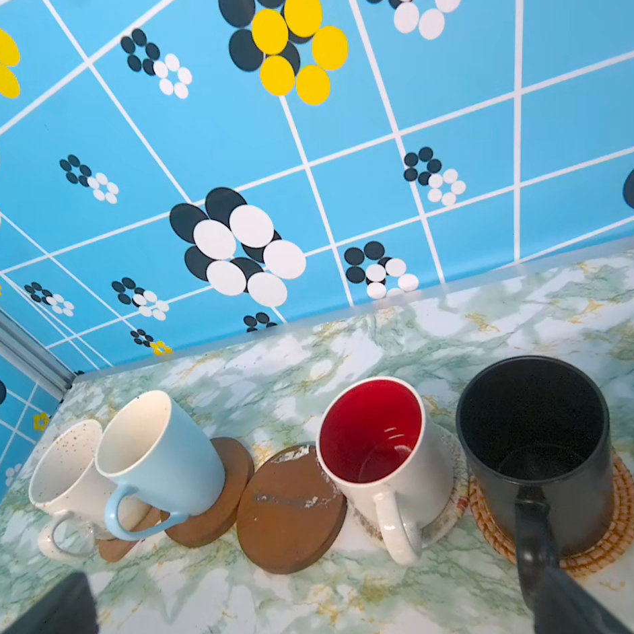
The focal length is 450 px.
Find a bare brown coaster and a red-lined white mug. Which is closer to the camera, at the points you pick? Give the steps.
Bare brown coaster: at (206, 526), depth ≈ 43.3 cm
Red-lined white mug: at (381, 453), depth ≈ 38.1 cm
Comparison: 38.1 < 43.3
Answer: red-lined white mug
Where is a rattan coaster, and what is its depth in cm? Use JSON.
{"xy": [587, 562], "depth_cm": 28.5}
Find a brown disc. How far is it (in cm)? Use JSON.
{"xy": [291, 512], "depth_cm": 40.1}
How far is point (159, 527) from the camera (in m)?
0.41
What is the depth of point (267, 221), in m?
0.54
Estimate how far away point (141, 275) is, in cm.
64.2
